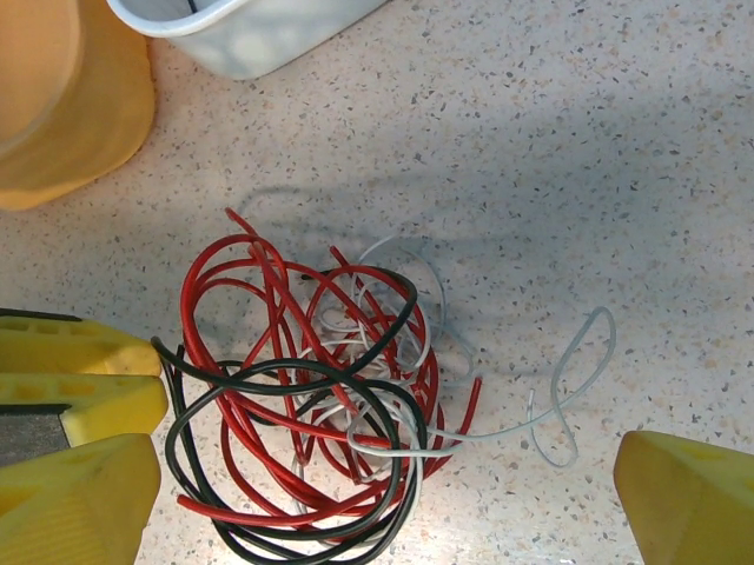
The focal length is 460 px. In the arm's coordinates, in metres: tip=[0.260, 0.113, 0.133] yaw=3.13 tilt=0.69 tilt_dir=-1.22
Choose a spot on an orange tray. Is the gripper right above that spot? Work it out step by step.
Orange tray: pixel (71, 106)
Going straight down, the gripper lands at: (460, 410)
Offset right in the image ~ -0.173 m
Offset up in the image ~ 0.144 m
Image right, in the arm's axes = (cos(yaw), sin(yaw)) = (cos(3.13), sin(3.13)) = (-1.000, 0.012)
Image up, in the arm's axes = (-sin(yaw), cos(yaw)) = (-0.012, -1.000)
Move = offset right * image right + offset up * image up = -0.173 * (-1.000, 0.012) + 0.144 * (-0.012, -1.000) = (0.171, -0.146) m
Goal = tip + move = (0.260, 0.113) + (0.171, -0.146) = (0.431, -0.033) m
Distance to move = sqrt(0.171**2 + (-0.146)**2) = 0.225 m
Lined up (within 0.02 m)? 0.225 >= 0.02, so no
